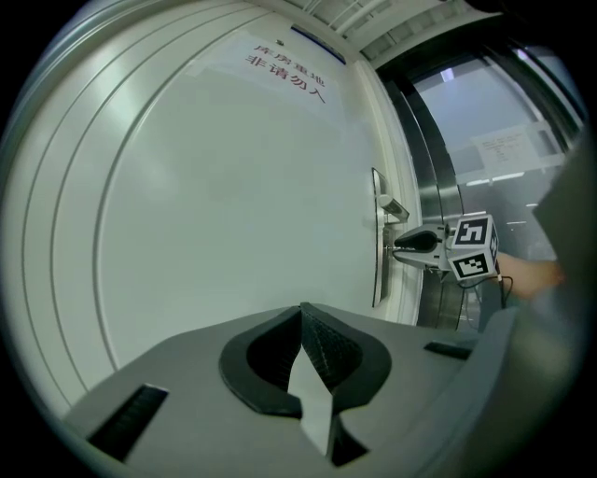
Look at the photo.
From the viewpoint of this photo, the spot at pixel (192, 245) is 11.3 centimeters away.
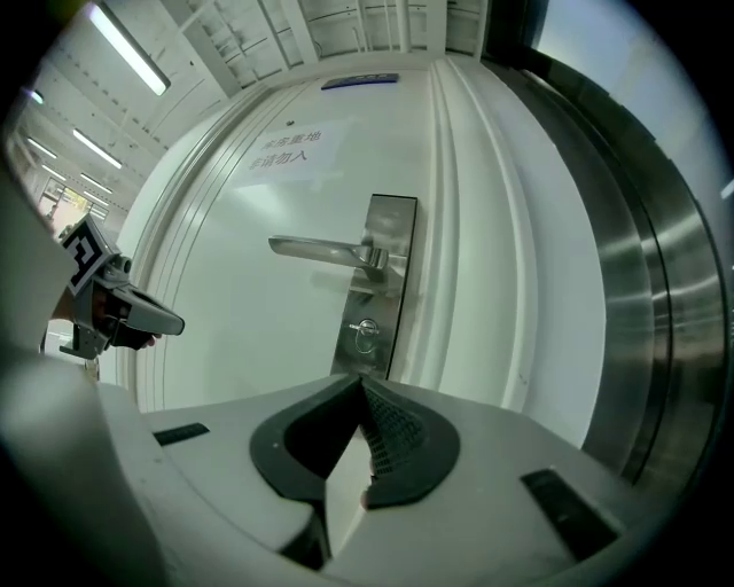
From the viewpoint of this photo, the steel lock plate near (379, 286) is 21.5 centimeters away.
